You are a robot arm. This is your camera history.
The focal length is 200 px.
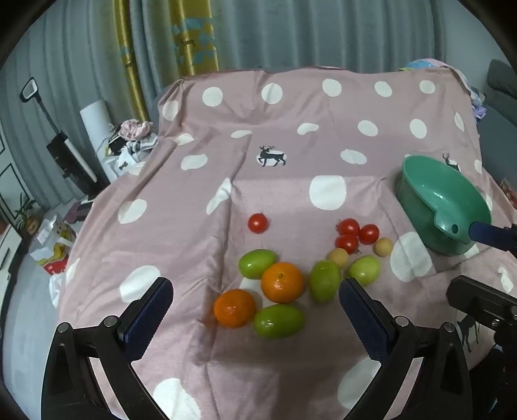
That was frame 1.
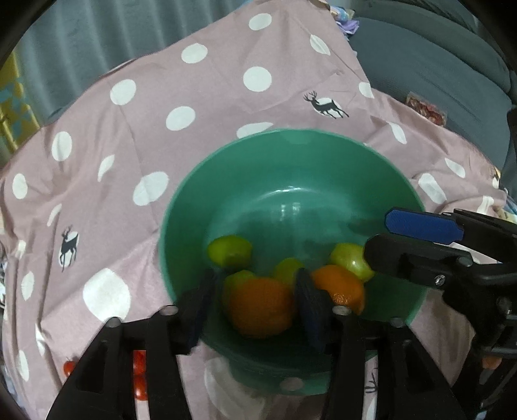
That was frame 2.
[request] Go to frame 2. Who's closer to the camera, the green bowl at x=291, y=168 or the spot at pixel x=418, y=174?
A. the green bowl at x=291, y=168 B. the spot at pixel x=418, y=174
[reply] A.
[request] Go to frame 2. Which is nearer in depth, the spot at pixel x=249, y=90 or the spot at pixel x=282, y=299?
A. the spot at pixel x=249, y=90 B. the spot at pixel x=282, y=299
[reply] B.
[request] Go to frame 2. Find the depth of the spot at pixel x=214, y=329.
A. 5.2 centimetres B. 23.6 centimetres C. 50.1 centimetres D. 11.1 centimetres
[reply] D.
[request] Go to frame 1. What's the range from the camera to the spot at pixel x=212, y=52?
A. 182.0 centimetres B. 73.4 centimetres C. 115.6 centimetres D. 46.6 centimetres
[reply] B.
